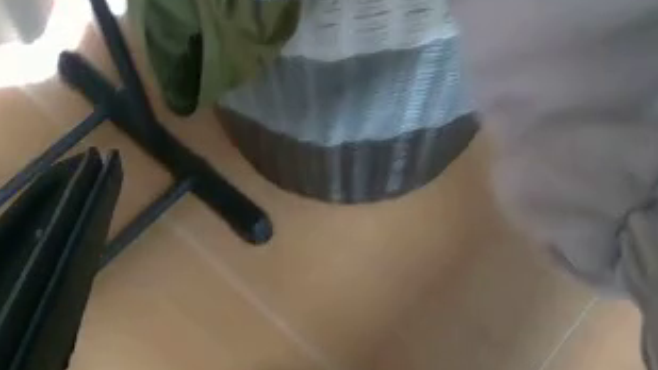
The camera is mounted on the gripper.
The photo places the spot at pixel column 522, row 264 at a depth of 35.3 inches.
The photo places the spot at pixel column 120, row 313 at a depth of 34.3 inches.
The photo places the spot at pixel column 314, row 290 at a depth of 34.7 inches.
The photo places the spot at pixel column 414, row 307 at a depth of 34.0 inches.
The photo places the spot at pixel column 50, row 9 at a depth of 39.9 inches.
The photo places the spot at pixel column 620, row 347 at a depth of 33.1 inches.
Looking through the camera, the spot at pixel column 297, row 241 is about 36.0 inches away.
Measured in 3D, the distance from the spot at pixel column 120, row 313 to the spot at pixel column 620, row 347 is 24.2 inches.
